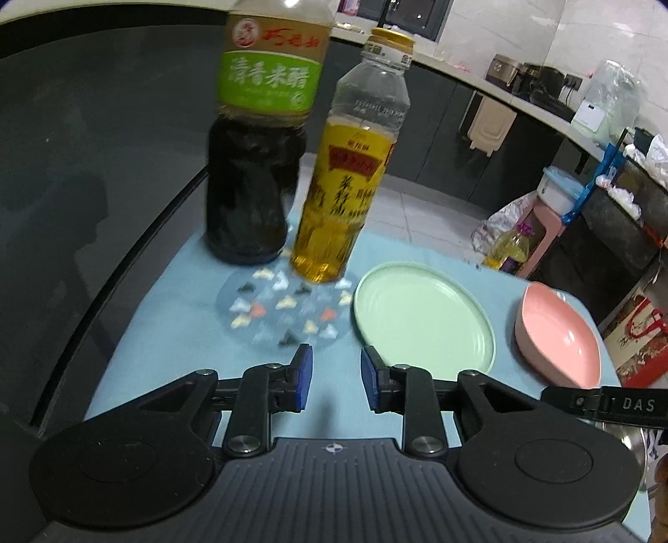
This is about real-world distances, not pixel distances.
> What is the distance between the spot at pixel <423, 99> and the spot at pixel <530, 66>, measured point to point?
0.698 m.
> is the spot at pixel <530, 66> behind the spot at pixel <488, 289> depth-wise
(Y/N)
Y.
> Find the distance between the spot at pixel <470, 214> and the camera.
1.698 m.
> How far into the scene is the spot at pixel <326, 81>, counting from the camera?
1.278 m.
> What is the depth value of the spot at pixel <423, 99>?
1.291 m.
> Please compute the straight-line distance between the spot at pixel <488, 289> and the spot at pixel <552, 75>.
1.624 m.
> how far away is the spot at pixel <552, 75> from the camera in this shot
1.073 m.
